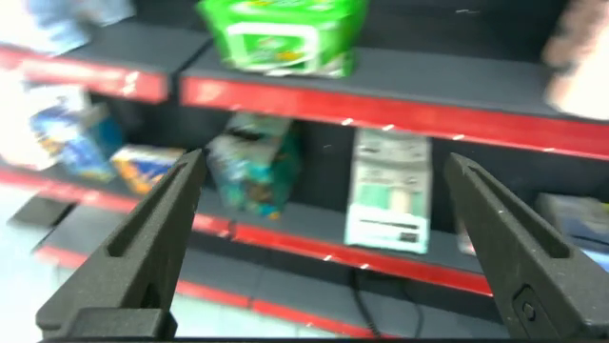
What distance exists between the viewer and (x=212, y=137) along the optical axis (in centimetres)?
84.3

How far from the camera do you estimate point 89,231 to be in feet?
3.48

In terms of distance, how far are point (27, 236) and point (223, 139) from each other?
1078 mm

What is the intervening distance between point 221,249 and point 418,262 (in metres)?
0.64

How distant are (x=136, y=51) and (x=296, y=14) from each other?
28.1cm

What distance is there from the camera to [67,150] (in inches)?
29.53

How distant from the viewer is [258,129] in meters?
0.67

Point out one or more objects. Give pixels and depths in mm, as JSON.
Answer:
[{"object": "green wipes pack", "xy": [285, 32], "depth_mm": 391}]

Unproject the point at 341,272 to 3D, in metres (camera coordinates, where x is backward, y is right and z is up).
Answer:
(-0.998, 0.119, -0.312)

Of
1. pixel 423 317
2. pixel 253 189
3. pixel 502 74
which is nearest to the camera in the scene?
pixel 502 74

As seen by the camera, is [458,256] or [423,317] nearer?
[458,256]

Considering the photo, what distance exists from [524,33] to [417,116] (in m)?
0.29

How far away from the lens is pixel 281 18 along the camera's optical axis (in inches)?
15.07

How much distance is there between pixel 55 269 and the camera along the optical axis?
3.560 feet

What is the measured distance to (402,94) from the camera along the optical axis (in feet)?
1.32

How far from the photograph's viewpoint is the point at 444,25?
21.59 inches

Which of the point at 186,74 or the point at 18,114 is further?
the point at 18,114

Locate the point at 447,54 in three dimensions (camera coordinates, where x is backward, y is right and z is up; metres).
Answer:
(-0.482, 0.223, 0.185)
